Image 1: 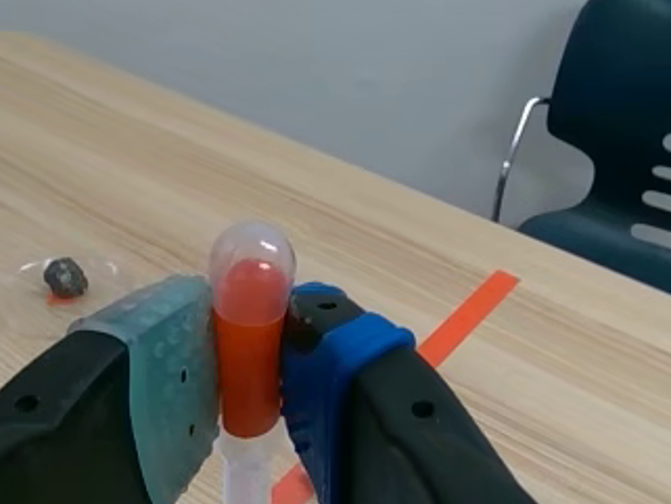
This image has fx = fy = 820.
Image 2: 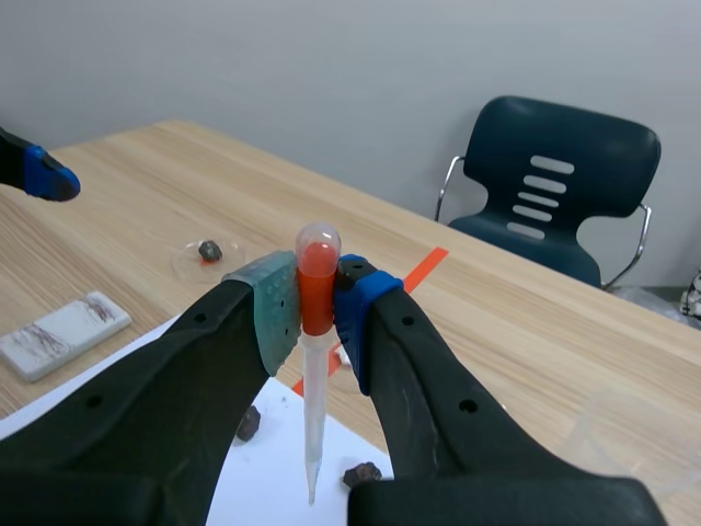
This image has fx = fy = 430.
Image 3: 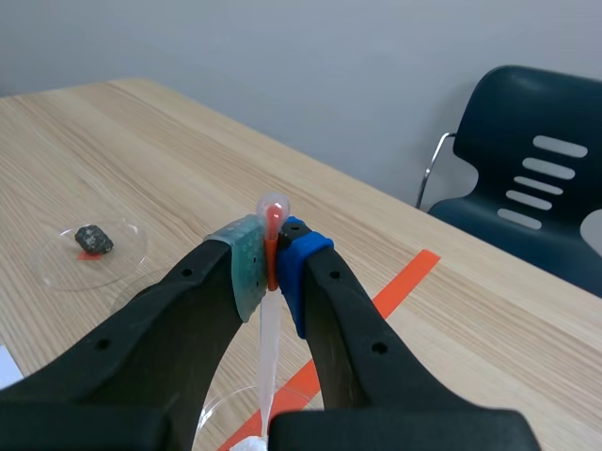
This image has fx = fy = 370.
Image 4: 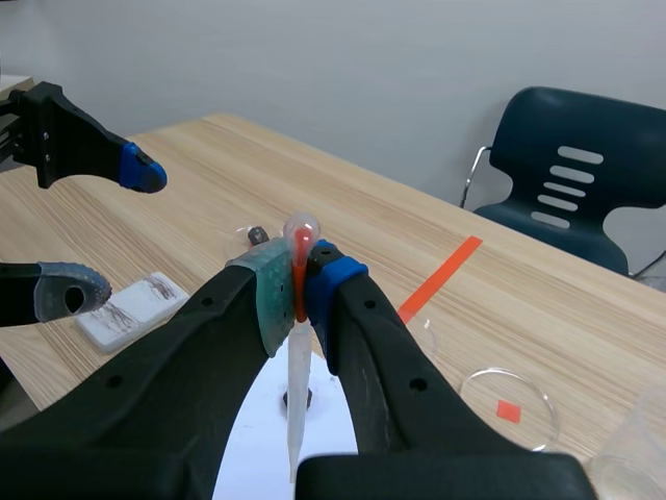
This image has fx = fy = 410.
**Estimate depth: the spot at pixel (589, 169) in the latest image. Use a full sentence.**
The camera is 107.1 centimeters from the spot at pixel (589, 169) in the latest image.

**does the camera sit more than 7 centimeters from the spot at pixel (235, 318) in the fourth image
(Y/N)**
Y

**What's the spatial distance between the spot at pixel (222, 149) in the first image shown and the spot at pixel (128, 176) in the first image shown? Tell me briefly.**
It's about 9.7 centimeters.

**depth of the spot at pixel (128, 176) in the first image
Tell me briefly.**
About 69.3 centimeters.

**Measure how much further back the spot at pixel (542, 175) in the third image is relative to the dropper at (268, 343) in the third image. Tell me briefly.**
Depth difference is 73.5 centimeters.

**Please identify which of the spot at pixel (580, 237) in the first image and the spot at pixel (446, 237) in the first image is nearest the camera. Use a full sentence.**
The closer one is the spot at pixel (446, 237) in the first image.

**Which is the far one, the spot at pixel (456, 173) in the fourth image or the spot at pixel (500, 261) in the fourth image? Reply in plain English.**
Looks like the spot at pixel (456, 173) in the fourth image.

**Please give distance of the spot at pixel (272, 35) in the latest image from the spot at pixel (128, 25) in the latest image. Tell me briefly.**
I'd say 41.9 centimeters.

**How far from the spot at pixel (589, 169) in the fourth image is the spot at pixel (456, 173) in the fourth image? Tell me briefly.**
~36.1 centimeters

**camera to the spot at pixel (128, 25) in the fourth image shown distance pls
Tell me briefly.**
That's 113.8 centimeters.

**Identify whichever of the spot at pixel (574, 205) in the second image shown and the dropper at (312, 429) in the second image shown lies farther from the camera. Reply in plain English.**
Farther: the spot at pixel (574, 205) in the second image shown

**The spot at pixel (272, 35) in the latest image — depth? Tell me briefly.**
110.1 centimeters or so.

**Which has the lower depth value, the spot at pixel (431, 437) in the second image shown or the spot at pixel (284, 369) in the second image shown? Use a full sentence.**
The closer one is the spot at pixel (431, 437) in the second image shown.

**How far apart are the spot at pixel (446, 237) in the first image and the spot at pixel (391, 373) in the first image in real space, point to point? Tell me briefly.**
Just about 57.7 centimeters.

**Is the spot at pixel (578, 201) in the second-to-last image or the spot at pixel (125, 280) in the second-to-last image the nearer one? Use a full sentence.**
The spot at pixel (125, 280) in the second-to-last image sits closer.

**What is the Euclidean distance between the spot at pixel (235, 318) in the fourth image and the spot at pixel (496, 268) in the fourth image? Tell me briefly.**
Roughly 52.9 centimeters.

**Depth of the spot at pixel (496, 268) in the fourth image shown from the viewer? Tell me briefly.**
Looks like 56.1 centimeters.

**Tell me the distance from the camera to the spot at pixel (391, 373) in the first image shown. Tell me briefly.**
Close to 9.4 centimeters.

